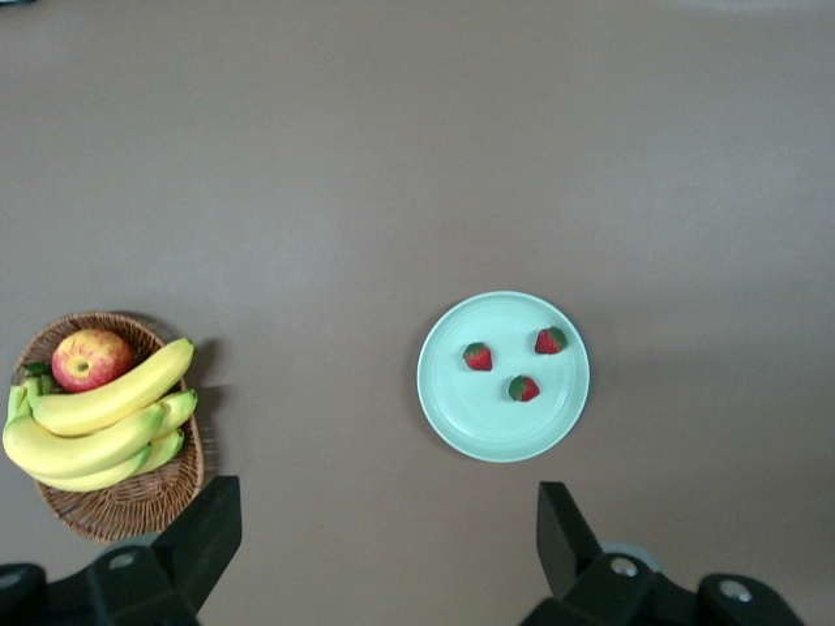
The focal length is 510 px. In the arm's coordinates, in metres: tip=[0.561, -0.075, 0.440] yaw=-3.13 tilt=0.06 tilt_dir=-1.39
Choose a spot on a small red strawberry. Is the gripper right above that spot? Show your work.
Small red strawberry: pixel (476, 355)
Where the gripper would land: (417, 362)
Offset right in the picture ≈ 0.068 m
Offset up in the picture ≈ 0.007 m
Picture right, in the arm's axes = (cos(yaw), sin(yaw)) = (cos(-3.13), sin(-3.13)) = (-1.000, -0.012)
Picture up, in the arm's axes = (-sin(yaw), cos(yaw)) = (0.012, -1.000)
Move = offset right × picture right + offset up × picture up = 0.068 × (-1.000, -0.012) + 0.007 × (0.012, -1.000) = (-0.068, -0.008) m
Target = tip + move = (0.561, -0.075) + (-0.068, -0.008) = (0.493, -0.083) m
Length of the move = √((-0.068)² + (-0.008)²) = 0.068 m
Lined up (within 0.02 m)? 0.068 ≥ 0.02, so no
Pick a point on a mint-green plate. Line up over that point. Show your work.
Mint-green plate: pixel (467, 404)
Where the gripper would land: (417, 362)
Offset right in the picture ≈ 0.059 m
Offset up in the picture ≈ -0.055 m
Picture right, in the arm's axes = (cos(yaw), sin(yaw)) = (cos(-3.13), sin(-3.13)) = (-1.000, -0.012)
Picture up, in the arm's axes = (-sin(yaw), cos(yaw)) = (0.012, -1.000)
Move = offset right × picture right + offset up × picture up = 0.059 × (-1.000, -0.012) + (-0.055) × (0.012, -1.000) = (-0.060, 0.054) m
Target = tip + move = (0.561, -0.075) + (-0.060, 0.054) = (0.501, -0.021) m
Length of the move = √((-0.060)² + 0.054²) = 0.081 m
Lined up already (within 0.02 m)? 0.081 ≥ 0.02, so no
